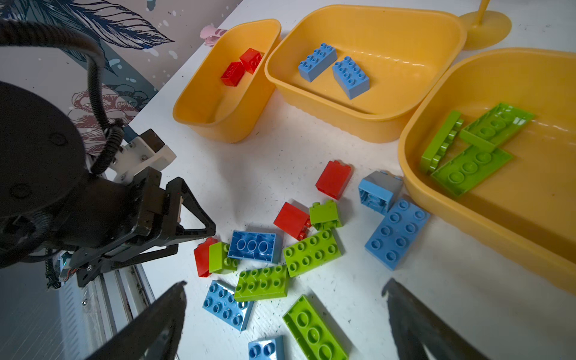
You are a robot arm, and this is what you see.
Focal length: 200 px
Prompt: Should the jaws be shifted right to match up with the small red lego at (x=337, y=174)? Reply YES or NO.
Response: YES

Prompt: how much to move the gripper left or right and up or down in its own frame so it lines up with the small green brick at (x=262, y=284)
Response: left: 2.6 centimetres and down: 11.8 centimetres

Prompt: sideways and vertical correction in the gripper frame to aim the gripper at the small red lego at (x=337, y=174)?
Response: right: 6.6 centimetres and down: 2.7 centimetres

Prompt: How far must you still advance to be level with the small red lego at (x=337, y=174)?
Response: 16.9 centimetres

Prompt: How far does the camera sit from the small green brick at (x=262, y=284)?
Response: 22.9 centimetres

